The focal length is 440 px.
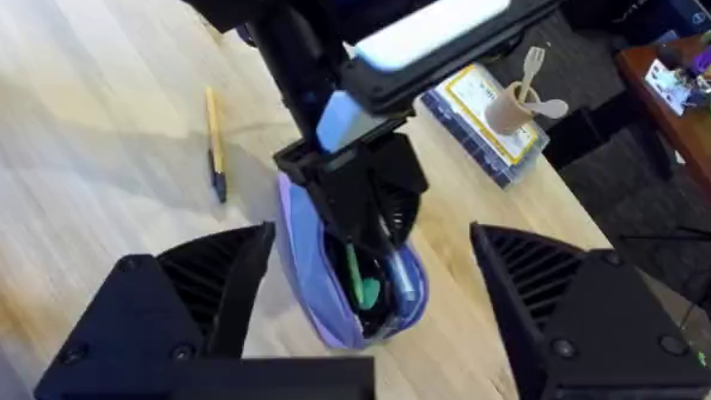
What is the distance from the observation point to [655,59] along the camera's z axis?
1.34 m

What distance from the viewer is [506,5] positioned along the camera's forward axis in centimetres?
20.3

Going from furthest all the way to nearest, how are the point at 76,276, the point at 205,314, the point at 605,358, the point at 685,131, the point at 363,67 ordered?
the point at 685,131, the point at 76,276, the point at 363,67, the point at 205,314, the point at 605,358

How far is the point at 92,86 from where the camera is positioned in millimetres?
471

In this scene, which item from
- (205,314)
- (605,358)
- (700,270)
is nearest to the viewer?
(605,358)

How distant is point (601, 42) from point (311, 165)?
10.954ft

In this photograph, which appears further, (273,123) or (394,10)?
(273,123)

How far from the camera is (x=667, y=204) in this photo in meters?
2.57

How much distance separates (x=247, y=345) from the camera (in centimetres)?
43.5

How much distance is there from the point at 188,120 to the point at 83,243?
17.0 cm

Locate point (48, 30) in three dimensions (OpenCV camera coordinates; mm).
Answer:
(-328, -181, 475)

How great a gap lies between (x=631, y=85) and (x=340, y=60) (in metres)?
1.30

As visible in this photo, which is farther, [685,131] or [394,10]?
[685,131]

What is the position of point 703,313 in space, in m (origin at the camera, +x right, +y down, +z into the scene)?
(1.627, 0.530, 2.006)

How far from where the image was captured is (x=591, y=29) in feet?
9.74

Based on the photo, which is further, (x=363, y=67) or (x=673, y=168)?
(x=673, y=168)

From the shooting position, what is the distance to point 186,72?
0.52 metres

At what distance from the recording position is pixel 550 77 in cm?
252.4

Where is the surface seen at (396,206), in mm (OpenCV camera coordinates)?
(34, 5, 355)

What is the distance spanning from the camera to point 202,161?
489 millimetres

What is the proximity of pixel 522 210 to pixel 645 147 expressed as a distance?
8.432 ft

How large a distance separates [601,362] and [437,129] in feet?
1.90

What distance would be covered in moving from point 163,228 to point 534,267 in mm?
395
